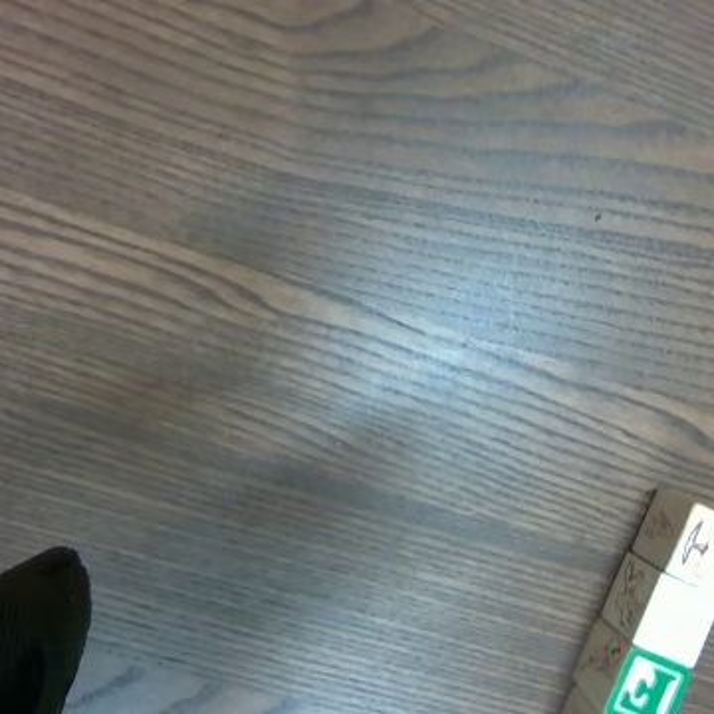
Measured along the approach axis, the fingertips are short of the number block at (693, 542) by 5 inches.
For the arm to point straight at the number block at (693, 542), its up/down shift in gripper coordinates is 4 inches down.
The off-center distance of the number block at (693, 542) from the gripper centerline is 4 inches to the right.
